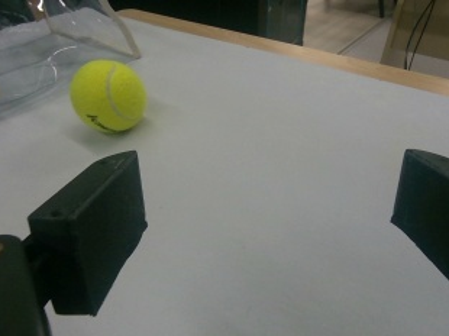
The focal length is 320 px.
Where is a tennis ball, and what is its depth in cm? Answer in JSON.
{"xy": [107, 90], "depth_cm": 27.2}
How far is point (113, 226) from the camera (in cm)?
8.1
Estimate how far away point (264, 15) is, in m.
1.604
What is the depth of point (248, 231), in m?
0.218
